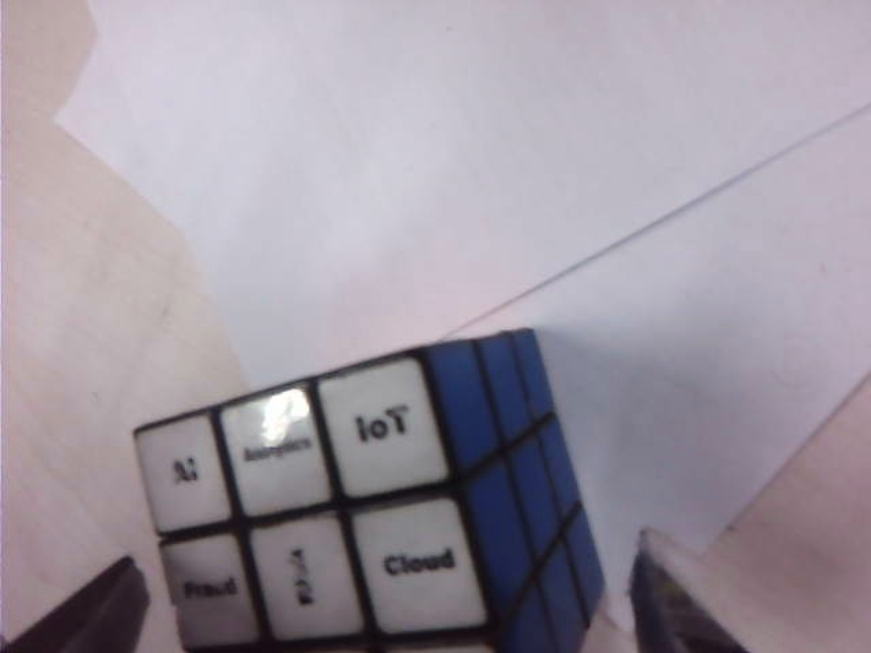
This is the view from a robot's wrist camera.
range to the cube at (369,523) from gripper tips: 0.013 m
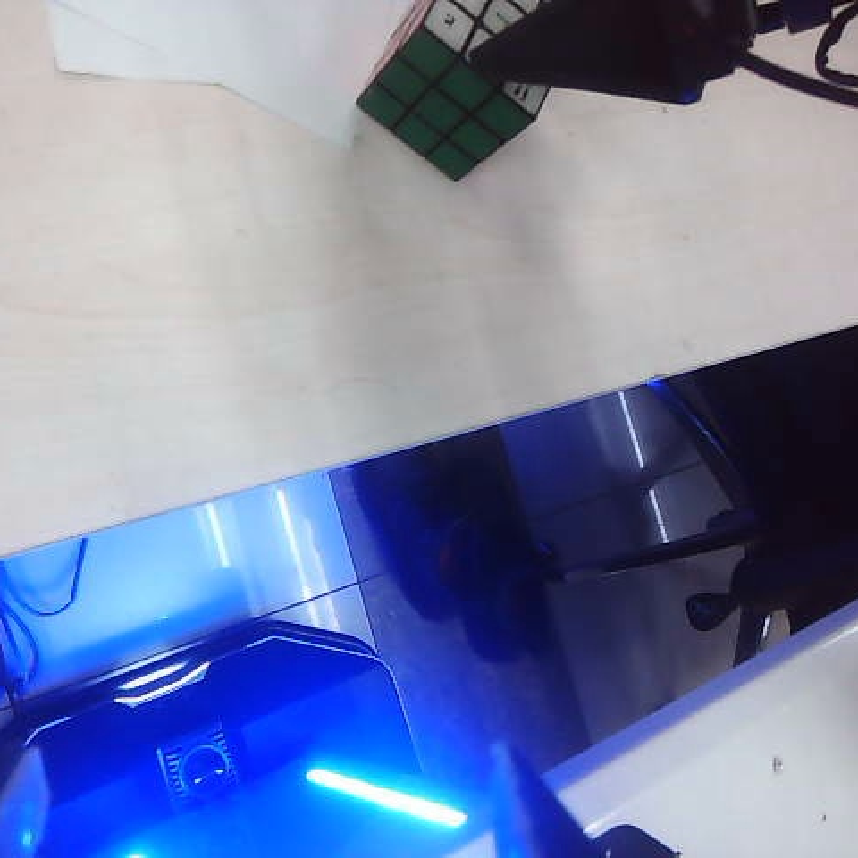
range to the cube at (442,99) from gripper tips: 0.292 m
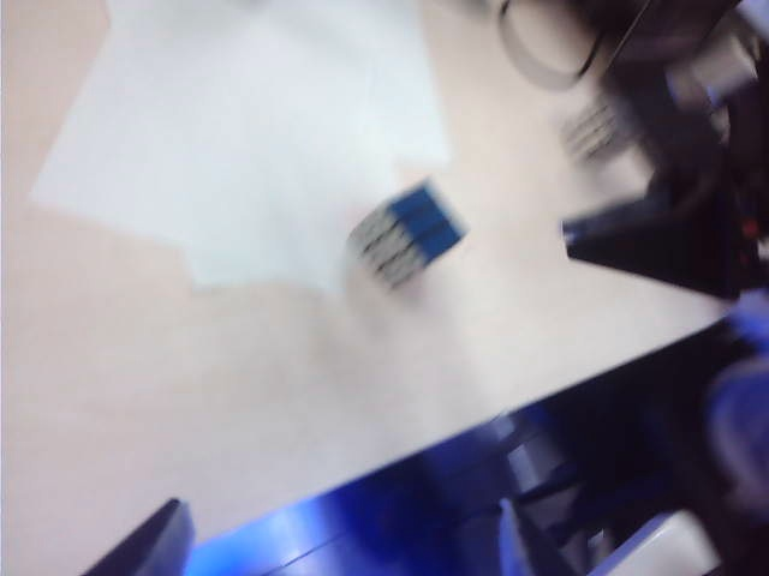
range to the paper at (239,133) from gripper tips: 0.387 m
